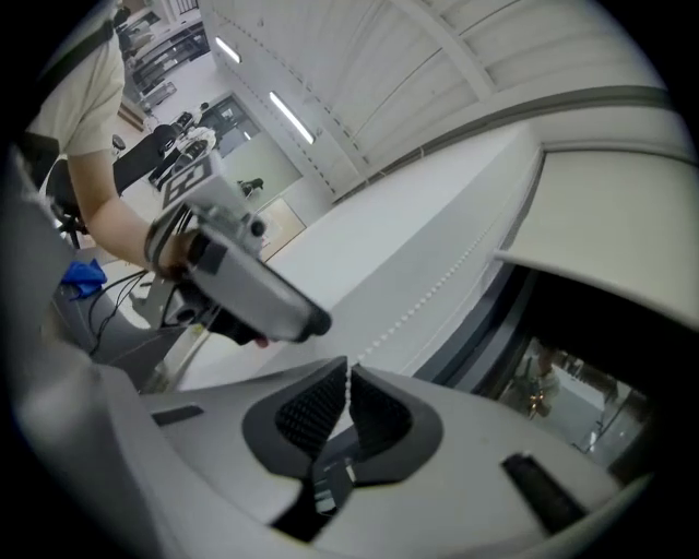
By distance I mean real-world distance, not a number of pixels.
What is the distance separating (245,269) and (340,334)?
5.11 inches

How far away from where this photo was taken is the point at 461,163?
0.33 m

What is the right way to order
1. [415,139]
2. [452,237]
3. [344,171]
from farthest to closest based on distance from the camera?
[344,171] → [415,139] → [452,237]

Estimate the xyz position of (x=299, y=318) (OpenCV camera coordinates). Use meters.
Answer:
(-0.028, 0.024, 0.090)

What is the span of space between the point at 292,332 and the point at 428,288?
190 millimetres

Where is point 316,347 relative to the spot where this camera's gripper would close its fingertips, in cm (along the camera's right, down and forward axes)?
(-2.9, 2.7, 6.7)

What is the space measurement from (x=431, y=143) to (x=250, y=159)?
3949 millimetres

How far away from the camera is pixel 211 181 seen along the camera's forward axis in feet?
0.29

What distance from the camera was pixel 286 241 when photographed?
3410 mm

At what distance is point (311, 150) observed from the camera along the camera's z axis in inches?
114.95

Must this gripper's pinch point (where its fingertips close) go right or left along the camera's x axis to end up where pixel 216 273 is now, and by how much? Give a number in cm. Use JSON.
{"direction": "left", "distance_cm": 6.7}

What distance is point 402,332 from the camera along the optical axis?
0.22 meters

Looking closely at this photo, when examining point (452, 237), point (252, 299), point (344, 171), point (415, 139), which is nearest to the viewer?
point (252, 299)

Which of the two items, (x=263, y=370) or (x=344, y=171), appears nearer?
(x=263, y=370)

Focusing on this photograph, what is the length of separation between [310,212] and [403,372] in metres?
3.89

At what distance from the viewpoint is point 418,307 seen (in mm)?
217

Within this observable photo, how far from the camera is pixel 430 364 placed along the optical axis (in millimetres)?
262

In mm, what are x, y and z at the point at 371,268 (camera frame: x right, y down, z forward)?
(26, -9, 184)

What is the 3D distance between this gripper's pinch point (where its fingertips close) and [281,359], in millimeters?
97

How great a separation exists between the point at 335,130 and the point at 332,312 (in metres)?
2.63

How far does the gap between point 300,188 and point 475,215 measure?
4026 mm

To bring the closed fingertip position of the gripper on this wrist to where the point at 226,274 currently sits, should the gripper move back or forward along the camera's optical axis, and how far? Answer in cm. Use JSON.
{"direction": "back", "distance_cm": 2.7}

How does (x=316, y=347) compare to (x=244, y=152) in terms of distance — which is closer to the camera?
(x=316, y=347)

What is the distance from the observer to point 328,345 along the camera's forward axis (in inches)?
7.01

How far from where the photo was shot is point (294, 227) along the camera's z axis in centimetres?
342.7

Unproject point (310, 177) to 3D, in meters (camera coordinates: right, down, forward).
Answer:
(-0.902, -2.365, 3.535)

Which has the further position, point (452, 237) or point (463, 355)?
point (463, 355)
